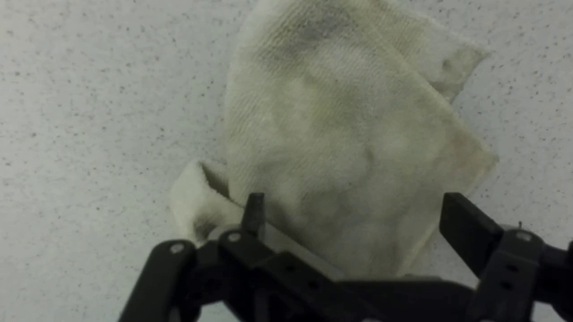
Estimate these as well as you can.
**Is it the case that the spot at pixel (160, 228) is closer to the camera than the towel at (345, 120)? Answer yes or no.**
No.

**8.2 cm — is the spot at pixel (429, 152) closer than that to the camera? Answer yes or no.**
No.

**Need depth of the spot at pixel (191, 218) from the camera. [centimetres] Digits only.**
16.1

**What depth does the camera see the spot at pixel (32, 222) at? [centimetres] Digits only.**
21.2

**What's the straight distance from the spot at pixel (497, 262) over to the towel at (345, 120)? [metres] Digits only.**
0.093

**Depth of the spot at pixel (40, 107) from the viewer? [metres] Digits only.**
0.181

